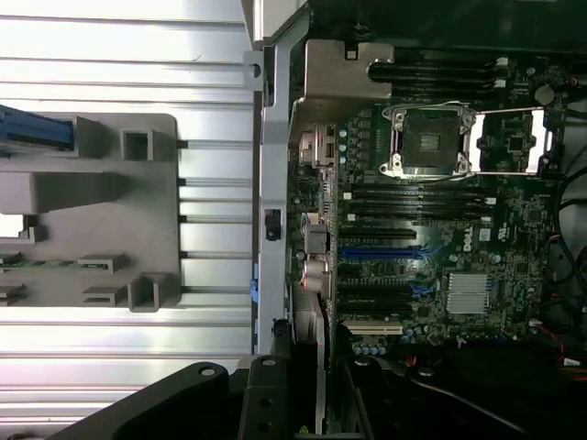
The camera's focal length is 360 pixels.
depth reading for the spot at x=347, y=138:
365mm
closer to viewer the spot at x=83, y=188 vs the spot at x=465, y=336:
the spot at x=83, y=188
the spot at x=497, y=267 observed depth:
390mm
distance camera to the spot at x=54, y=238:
384mm
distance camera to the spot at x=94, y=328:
407mm
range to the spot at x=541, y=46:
344mm
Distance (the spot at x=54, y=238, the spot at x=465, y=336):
462mm
